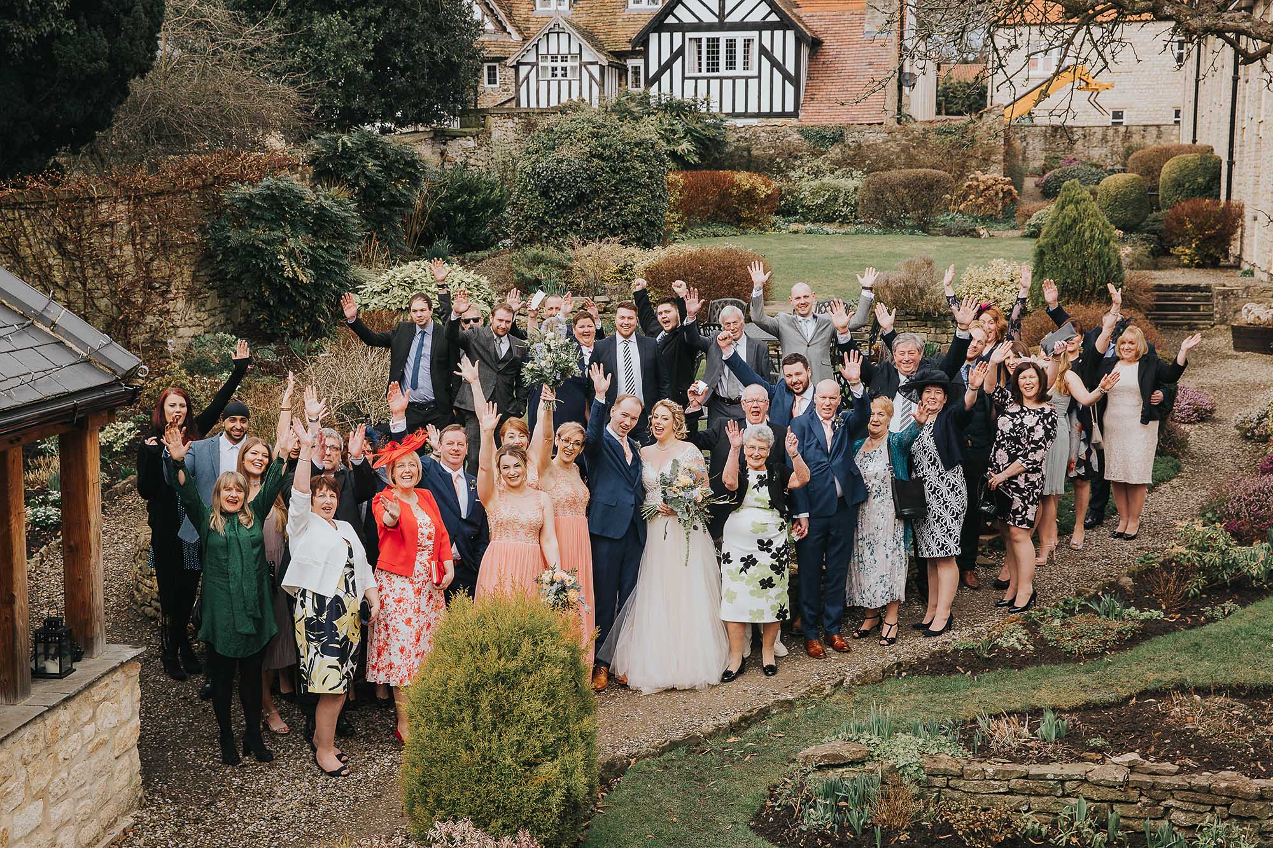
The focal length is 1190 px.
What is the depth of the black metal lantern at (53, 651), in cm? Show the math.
Endpoints: (53, 616), (53, 678)
Actual size ≈ 32.3 cm
Size in pixels = 678 - 616 = 62 px
Distance from the camera = focal length × actual size / size in pixels = 1190 × 32.3 / 62 = 620.0 cm
